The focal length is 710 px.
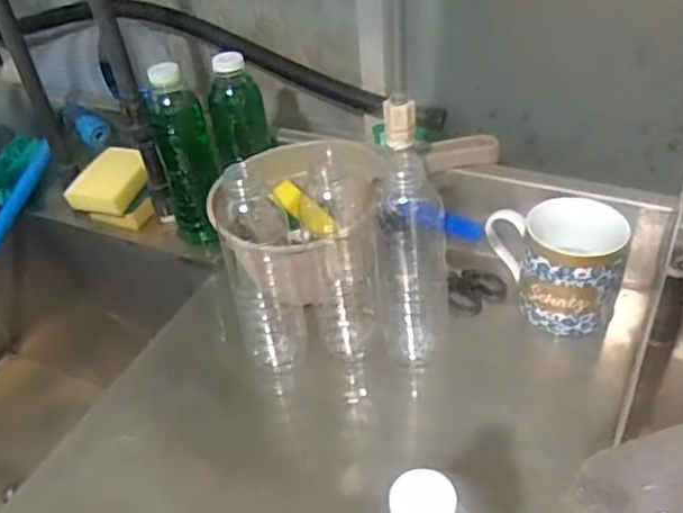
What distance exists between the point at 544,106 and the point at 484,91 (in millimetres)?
65

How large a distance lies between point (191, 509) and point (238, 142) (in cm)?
37.0

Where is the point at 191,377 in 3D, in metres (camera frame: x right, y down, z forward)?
(-0.140, 0.113, 0.661)

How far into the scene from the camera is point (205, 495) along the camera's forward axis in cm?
60.6

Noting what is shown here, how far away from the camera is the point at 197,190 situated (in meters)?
0.764

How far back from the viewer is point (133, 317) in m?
1.063

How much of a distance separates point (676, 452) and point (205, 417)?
43.8 centimetres

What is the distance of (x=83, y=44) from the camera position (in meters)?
0.921

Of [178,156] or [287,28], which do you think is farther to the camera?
[287,28]

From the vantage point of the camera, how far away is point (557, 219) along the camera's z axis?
2.239 ft

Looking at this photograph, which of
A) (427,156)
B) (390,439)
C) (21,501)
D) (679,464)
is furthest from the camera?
(427,156)

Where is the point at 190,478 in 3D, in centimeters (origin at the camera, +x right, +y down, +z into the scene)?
(-13.1, 19.2, 61.4)

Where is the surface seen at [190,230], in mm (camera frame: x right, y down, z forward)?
(-171, -30, 801)

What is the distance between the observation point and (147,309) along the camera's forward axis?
1.046 metres

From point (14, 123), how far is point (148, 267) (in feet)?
0.967

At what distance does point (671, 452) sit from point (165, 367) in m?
0.476

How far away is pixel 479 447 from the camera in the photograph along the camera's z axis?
1.901ft

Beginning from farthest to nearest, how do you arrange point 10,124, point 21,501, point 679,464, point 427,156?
1. point 10,124
2. point 427,156
3. point 21,501
4. point 679,464

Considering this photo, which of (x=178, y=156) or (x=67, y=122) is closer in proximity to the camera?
(x=178, y=156)

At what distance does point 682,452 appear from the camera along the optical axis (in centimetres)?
29.7

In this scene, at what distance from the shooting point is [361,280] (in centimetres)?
65.3

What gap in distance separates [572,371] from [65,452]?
461 mm

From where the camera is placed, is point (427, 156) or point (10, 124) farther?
point (10, 124)
